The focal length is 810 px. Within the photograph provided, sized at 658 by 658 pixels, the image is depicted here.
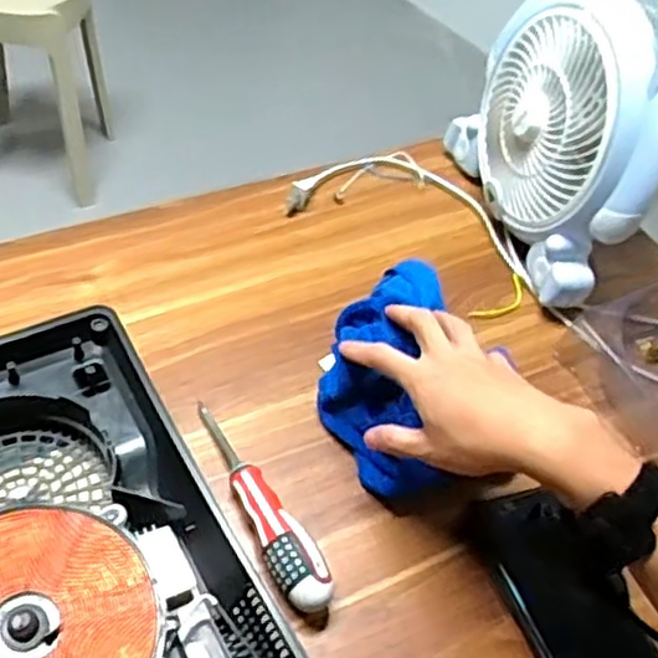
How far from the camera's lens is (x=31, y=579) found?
1.567ft

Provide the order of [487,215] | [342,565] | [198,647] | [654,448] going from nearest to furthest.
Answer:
1. [198,647]
2. [342,565]
3. [654,448]
4. [487,215]

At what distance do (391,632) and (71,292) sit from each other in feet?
1.267

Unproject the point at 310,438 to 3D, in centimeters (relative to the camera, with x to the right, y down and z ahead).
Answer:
(-1.5, 8.7, 64.2)

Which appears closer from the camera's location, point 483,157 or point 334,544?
point 334,544

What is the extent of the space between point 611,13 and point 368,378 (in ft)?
1.222

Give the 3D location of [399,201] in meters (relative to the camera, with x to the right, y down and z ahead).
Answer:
(0.071, -0.130, 0.847)

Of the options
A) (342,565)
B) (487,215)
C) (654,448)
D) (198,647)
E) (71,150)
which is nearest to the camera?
(198,647)

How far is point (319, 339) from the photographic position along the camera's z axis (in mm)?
720

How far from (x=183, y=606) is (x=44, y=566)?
0.096 m

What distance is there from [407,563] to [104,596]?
0.215m

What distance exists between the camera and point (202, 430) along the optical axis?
62.8 centimetres

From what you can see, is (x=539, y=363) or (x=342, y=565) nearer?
(x=342, y=565)

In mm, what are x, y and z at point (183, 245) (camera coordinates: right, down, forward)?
(-139, -79, 767)

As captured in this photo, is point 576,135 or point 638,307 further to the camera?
point 638,307

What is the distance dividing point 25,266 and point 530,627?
505 millimetres

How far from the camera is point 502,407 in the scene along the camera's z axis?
0.496 metres

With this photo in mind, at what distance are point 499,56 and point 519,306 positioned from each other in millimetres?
261

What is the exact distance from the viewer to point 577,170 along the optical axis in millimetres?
733

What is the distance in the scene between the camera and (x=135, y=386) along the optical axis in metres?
0.606

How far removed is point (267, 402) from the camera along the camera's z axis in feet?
2.132

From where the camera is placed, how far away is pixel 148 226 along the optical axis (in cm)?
77.6

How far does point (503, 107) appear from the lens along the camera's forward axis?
0.815 metres
